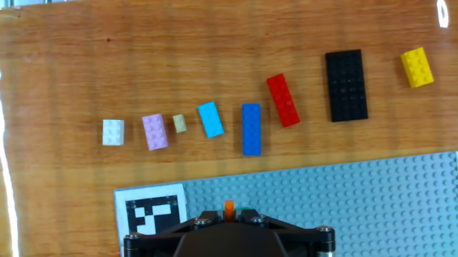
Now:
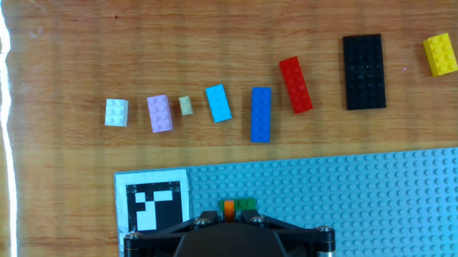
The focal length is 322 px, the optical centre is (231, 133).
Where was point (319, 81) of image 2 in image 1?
[305, 95]
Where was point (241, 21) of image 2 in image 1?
[229, 40]
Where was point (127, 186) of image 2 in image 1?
[127, 202]
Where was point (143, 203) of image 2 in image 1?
[143, 218]
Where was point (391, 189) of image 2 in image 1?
[376, 194]
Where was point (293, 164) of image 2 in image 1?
[284, 175]
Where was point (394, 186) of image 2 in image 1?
[379, 192]
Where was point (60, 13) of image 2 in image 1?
[53, 38]
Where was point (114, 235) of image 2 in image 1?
[116, 249]
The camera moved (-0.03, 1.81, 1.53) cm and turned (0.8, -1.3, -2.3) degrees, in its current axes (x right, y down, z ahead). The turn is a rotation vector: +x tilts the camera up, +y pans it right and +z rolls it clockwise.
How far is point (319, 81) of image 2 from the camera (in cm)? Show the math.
Same point in image 1: (305, 95)
Lens distortion: small
Without the rotation = (305, 95) rotated by (-0.8, 1.3, 2.3) degrees = (314, 103)
Shift in y = 103 - 81 = 22 px
Pixels from centre = 103 - 133 = -30 px
Depth = (focal length * move down - pixels from centre * move ahead) / shift = (322 * 1.81 - (-30) * 1.53) / 22 = (582.82 - (-45.9)) / 22 = 628.72 / 22 = 28.6 cm
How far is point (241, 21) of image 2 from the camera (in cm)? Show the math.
Same point in image 1: (229, 40)
Lens distortion: small
Without the rotation = (229, 40) rotated by (-0.8, 1.3, 2.3) degrees = (240, 45)
Shift in y = 45 - 21 = 24 px
Pixels from centre = 45 - 133 = -88 px
Depth = (focal length * move down - pixels from centre * move ahead) / shift = (322 * 1.81 - (-88) * 1.53) / 24 = (582.82 - (-134.64)) / 24 = 717.46 / 24 = 29.9 cm
